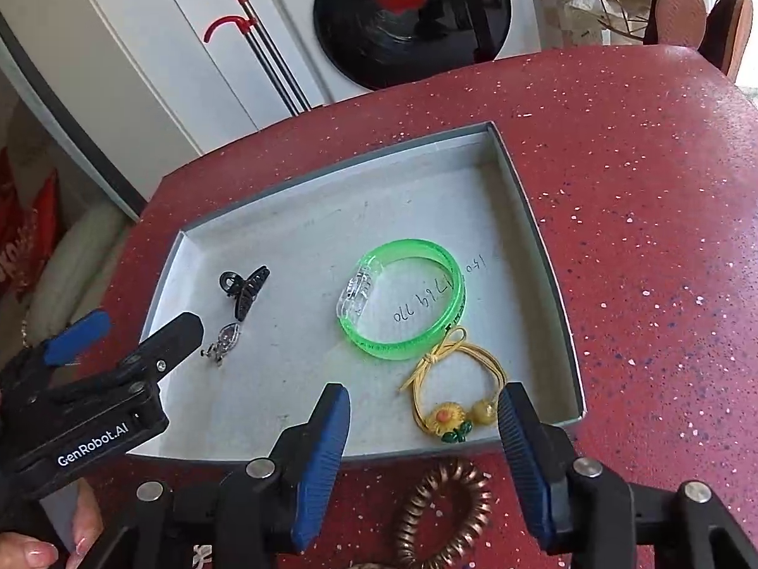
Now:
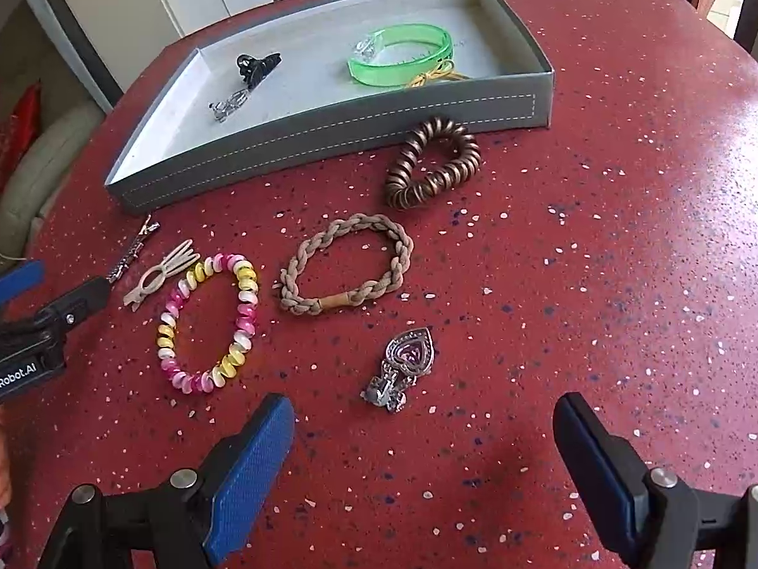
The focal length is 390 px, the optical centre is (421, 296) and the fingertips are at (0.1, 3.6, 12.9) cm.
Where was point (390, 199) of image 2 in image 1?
[399, 563]
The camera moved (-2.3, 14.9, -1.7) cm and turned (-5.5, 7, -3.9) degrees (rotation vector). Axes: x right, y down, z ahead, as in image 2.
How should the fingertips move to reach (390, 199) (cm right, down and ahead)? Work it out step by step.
Same point in image 1: (399, 563)
Lens distortion: too large to triangulate
Depth by eye: about 16.9 cm
Right of the camera = (x - centre x) * depth / focal length = (390 - 421) * 16.9 / 390 = -1.3 cm
Down from the camera = (y - centre y) * depth / focal length = (199 - 296) * 16.9 / 390 = -4.2 cm
Offset = (right, down, depth) - fingertips = (-1.3, -4.2, 16.9) - (0.1, 3.6, 12.9) = (-1.4, -7.8, 4.0) cm
Between the fingers? no
